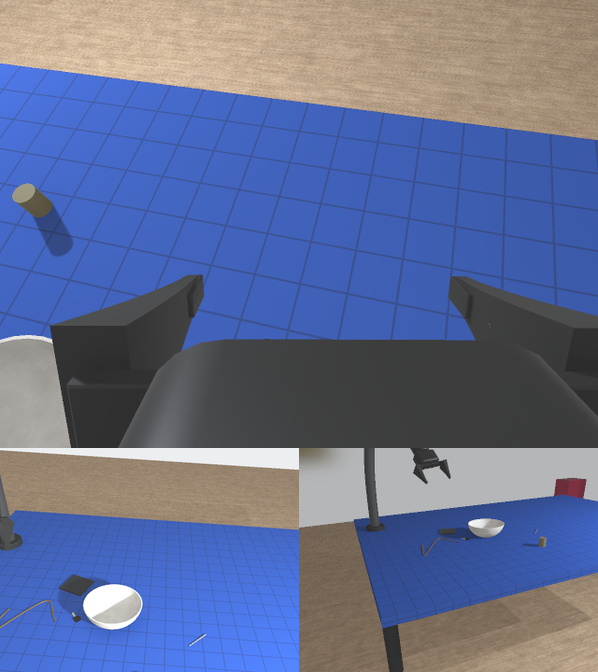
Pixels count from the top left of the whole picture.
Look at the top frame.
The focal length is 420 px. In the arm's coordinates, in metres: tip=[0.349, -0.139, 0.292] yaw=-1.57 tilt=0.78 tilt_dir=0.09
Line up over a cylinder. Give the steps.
Cylinder: at (32, 200)
Going straight down, the gripper lands at: (331, 384)
Offset right in the picture ≈ -0.323 m
Offset up in the picture ≈ 0.191 m
Picture right, in the arm's axes = (cos(yaw), sin(yaw)) = (cos(-1.57), sin(-1.57)) = (0.001, -1.000)
Picture up, in the arm's axes = (-sin(yaw), cos(yaw)) = (1.000, 0.001)
Move = offset right × picture right + offset up × picture up = -0.323 × (0.001, -1.000) + 0.191 × (1.000, 0.001) = (0.191, 0.323) m
Target = tip + move = (0.349, -0.139) + (0.191, 0.323) = (0.540, 0.184) m
Length of the move = √(0.191² + 0.323²) = 0.375 m
Lined up already (within 0.02 m)? 0.375 ≥ 0.02, so no
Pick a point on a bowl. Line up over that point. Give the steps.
Bowl: at (31, 395)
Going straight down, the gripper lands at: (331, 384)
Offset right in the picture ≈ -0.278 m
Offset up in the picture ≈ -0.008 m
Picture right, in the arm's axes = (cos(yaw), sin(yaw)) = (cos(-1.57), sin(-1.57)) = (0.001, -1.000)
Picture up, in the arm's axes = (-sin(yaw), cos(yaw)) = (1.000, 0.001)
Move = offset right × picture right + offset up × picture up = -0.278 × (0.001, -1.000) + (-0.008) × (1.000, 0.001) = (-0.008, 0.278) m
Target = tip + move = (0.349, -0.139) + (-0.008, 0.278) = (0.341, 0.139) m
Length of the move = √((-0.008)² + 0.278²) = 0.278 m
Lined up already (within 0.02 m)? 0.278 ≥ 0.02, so no
